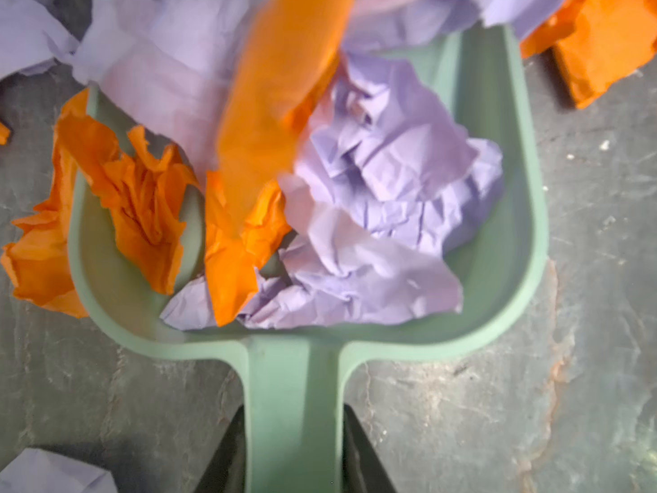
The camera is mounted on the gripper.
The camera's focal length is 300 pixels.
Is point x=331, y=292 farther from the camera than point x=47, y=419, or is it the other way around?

Point x=47, y=419.

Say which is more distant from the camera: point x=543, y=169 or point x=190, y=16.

Point x=543, y=169.

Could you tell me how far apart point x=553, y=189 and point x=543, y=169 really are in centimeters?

About 0.8 cm.

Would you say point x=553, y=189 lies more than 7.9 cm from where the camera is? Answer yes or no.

Yes.

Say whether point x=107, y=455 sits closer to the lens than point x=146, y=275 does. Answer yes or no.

No.

